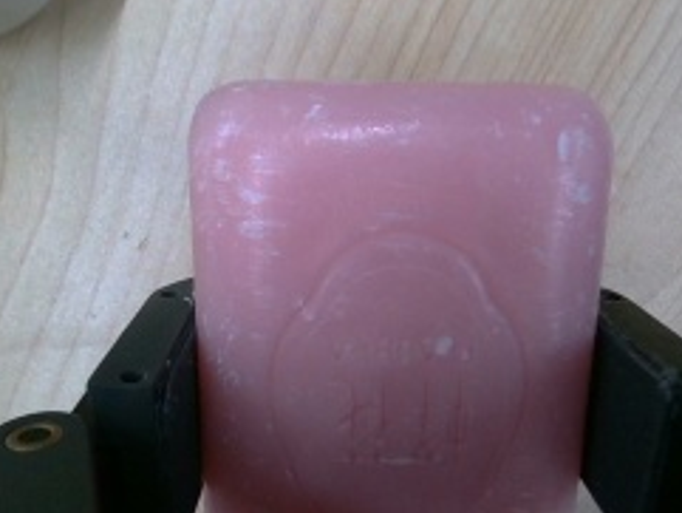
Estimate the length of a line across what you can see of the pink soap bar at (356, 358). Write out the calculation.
Physical size ≈ 4.3 cm
Edges: (202, 356), (587, 361)
Size in the image = sqrt((587 - 202)^2 + (361 - 356)^2) = 385 px
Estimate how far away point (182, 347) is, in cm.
7.2
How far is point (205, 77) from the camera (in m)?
0.121
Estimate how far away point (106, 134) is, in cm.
12.4
